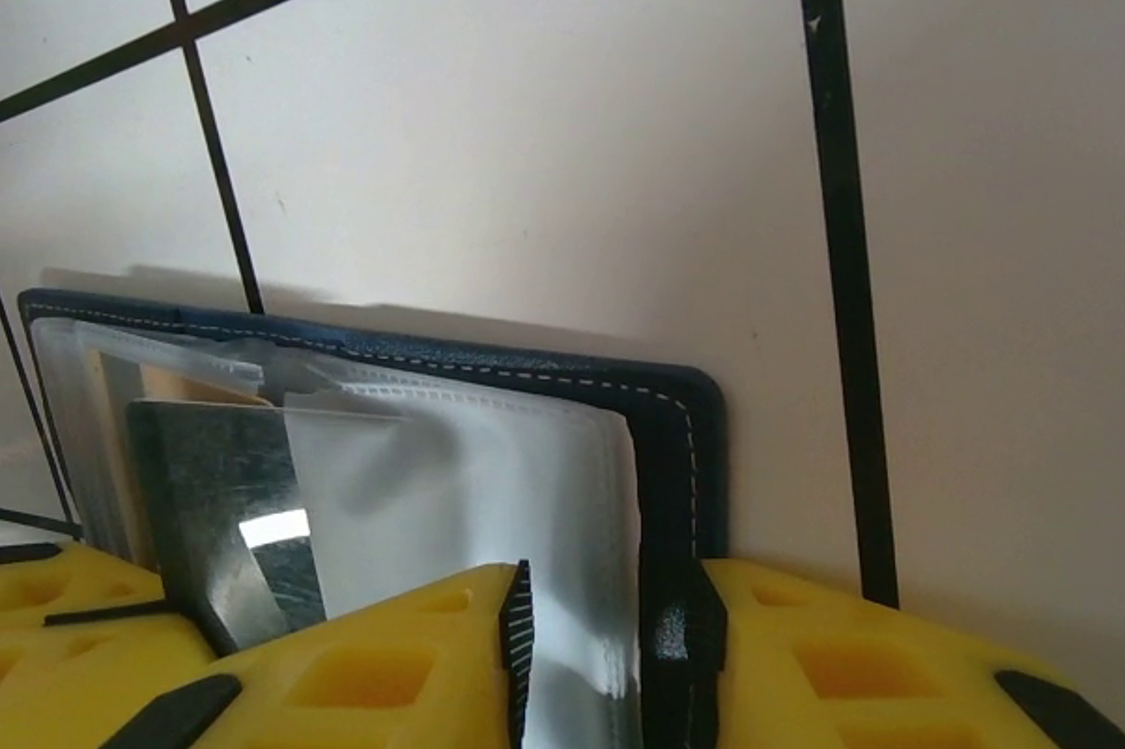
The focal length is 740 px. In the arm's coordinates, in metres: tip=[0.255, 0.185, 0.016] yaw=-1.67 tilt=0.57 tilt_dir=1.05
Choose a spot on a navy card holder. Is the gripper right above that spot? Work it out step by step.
Navy card holder: at (559, 372)
Going straight down, the gripper lands at: (613, 597)
Offset right in the picture: about -0.009 m
Offset up in the picture: about 0.027 m
Picture right, in the arm's axes = (cos(yaw), sin(yaw)) = (cos(-1.67), sin(-1.67)) = (-0.099, -0.995)
Picture up, in the arm's axes = (-sin(yaw), cos(yaw)) = (0.995, -0.099)
Move = offset right * picture right + offset up * picture up = -0.009 * (-0.099, -0.995) + 0.027 * (0.995, -0.099) = (0.028, 0.006) m
Target = tip + move = (0.255, 0.185) + (0.028, 0.006) = (0.283, 0.191) m
Length of the move = sqrt(0.028^2 + 0.006^2) = 0.029 m
Lined up (within 0.02 m)? 0.029 >= 0.02, so no
